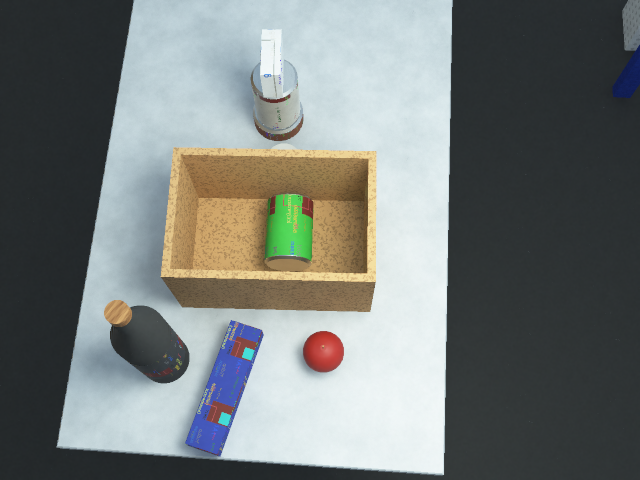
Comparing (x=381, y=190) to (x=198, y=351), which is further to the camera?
(x=381, y=190)

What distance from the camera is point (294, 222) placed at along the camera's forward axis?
1243mm

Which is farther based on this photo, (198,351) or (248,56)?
(248,56)

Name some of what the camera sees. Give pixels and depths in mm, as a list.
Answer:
- bottle (147,341): 1045 mm
- box (225,388): 1198 mm

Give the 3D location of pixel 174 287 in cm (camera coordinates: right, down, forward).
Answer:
(-21.2, 6.9, 116.8)

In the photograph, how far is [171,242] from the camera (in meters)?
1.135

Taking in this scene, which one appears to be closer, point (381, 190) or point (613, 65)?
point (381, 190)

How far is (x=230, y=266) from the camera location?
51.08 inches

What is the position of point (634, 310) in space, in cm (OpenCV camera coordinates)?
(80.7, 18.1, 205.6)

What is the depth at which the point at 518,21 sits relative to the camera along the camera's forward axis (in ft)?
7.700

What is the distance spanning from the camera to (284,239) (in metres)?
1.233

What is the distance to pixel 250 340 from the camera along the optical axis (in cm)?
122.1

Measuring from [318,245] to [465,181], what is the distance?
3.201 ft

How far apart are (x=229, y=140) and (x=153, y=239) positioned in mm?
215

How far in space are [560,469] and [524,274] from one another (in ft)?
1.615

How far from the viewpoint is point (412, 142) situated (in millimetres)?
1369

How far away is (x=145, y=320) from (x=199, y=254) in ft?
0.918

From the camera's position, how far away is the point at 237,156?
1181 millimetres
